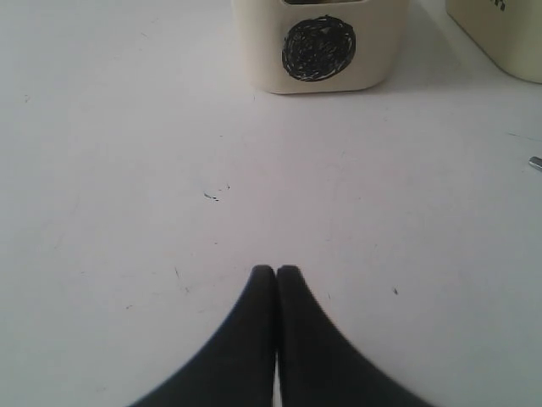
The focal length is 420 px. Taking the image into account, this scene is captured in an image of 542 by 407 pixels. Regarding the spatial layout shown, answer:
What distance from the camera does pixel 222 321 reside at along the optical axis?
0.246 metres

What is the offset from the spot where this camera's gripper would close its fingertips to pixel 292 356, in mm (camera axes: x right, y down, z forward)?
(2, -2, -46)

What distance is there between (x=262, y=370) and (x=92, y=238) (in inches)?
10.22

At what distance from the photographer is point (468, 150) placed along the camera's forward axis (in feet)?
1.163

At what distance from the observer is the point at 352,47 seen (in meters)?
0.386

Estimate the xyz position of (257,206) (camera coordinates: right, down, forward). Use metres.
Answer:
(-0.009, 0.016, 0.315)

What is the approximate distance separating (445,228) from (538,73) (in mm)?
229

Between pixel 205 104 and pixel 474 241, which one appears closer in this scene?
pixel 474 241

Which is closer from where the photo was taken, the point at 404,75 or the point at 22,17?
the point at 404,75

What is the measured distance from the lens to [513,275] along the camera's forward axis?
0.263m

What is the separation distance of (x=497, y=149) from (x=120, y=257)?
1.020ft

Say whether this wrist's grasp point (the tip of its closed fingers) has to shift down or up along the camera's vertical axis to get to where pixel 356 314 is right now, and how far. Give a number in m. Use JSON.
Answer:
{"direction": "down", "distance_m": 0.044}

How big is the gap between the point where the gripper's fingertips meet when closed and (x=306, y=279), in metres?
0.149

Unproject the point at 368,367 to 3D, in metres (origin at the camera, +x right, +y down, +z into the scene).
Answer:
(0.017, 0.031, 0.071)

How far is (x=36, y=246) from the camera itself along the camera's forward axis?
29.4cm

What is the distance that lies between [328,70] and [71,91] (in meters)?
0.274

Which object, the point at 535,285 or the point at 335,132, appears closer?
the point at 535,285

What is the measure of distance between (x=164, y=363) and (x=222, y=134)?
0.697 feet

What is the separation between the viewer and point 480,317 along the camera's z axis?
24.2cm

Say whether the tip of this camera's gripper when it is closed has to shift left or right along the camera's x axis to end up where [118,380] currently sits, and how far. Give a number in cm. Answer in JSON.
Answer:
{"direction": "left", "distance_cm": 8.2}

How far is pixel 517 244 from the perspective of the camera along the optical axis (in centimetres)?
28.0

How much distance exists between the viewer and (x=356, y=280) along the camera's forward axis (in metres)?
0.263

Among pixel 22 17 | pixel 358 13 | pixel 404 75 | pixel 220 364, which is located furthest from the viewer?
pixel 22 17

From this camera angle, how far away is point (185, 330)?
0.243 meters

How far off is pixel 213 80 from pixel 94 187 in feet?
0.606

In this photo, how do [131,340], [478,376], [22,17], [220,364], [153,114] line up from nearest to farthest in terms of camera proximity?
1. [220,364]
2. [478,376]
3. [131,340]
4. [153,114]
5. [22,17]

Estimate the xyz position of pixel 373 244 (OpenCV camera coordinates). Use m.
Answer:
(0.070, 0.041, 0.284)
